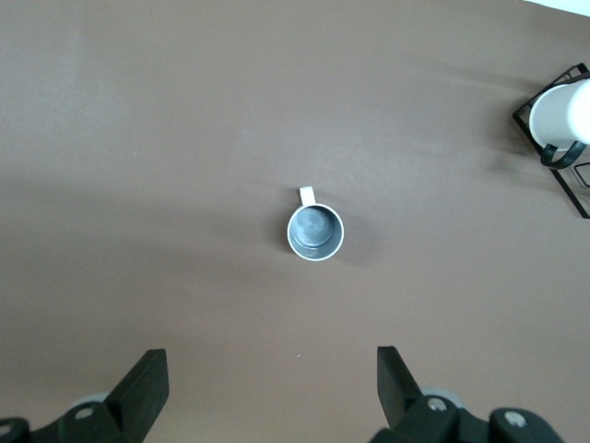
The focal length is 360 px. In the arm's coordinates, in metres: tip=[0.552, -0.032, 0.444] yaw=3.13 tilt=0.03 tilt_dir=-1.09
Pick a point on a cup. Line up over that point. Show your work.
Cup: at (314, 228)
Spot straight below the gripper: (291, 238)
Offset right in the image ~ 0.039 m
Offset up in the image ~ 0.009 m
Image right, in the arm's axes = (cos(yaw), sin(yaw)) = (cos(3.13), sin(3.13)) = (-1.000, 0.012)
Image up, in the arm's axes = (-sin(yaw), cos(yaw)) = (-0.012, -1.000)
Move = offset right * image right + offset up * image up = 0.039 * (-1.000, 0.012) + 0.009 * (-0.012, -1.000) = (-0.039, -0.009) m
New position = tip + move = (0.552, -0.032) + (-0.039, -0.009) = (0.513, -0.041) m
Distance to move = sqrt((-0.039)**2 + (-0.009)**2) = 0.040 m
Lined up to begin with (within 0.02 m)? 0.040 >= 0.02, so no
